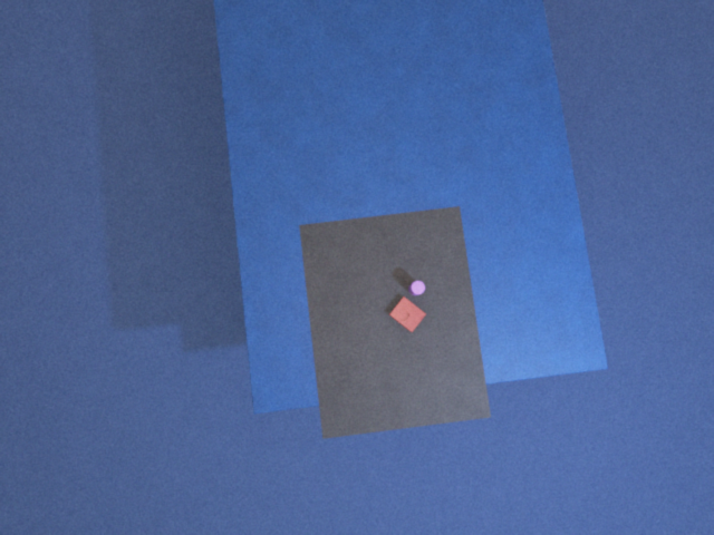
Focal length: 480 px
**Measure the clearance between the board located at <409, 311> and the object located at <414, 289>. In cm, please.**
1.7

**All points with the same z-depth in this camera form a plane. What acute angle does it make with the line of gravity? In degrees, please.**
84

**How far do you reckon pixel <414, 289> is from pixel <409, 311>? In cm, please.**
6.6

